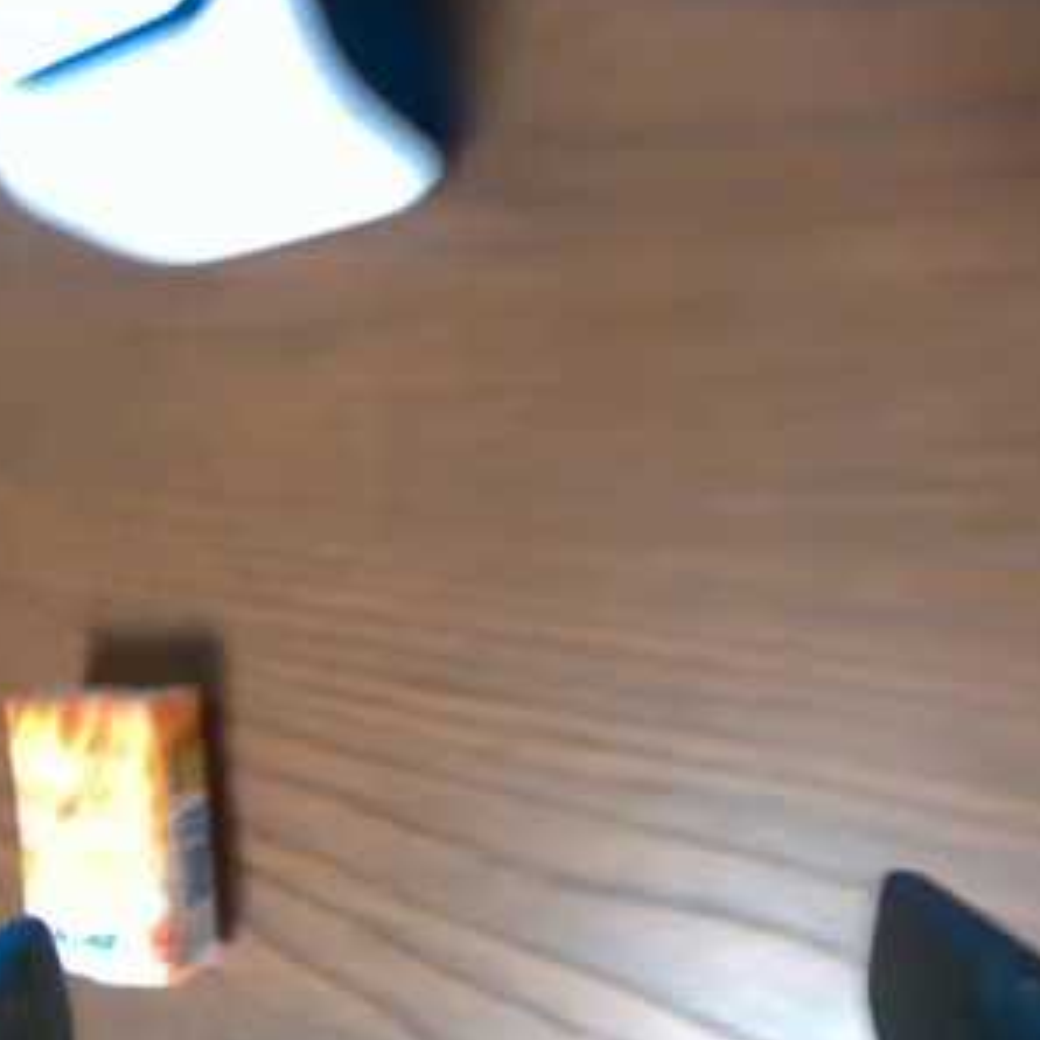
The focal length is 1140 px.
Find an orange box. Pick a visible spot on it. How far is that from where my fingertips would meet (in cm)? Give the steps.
Where the fingertips would meet: pixel (435, 997), depth ≈ 9.5 cm
Orange box: pixel (110, 744), depth ≈ 28.1 cm
Ahead = object depth - fingertip depth = 28.1 - 9.5 = 18.6 cm
Right of the fingertips ≈ -8.1 cm
Down from the fingertips ≈ 0.6 cm
Total distance = sqrt(ahead^2 + right^2 + down^2) = sqrt(18.6^2 + (-8.1)^2 + 0.6^2) = 20.3 cm
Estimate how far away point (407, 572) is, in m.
0.262
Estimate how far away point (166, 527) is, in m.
0.301
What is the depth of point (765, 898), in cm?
22.6
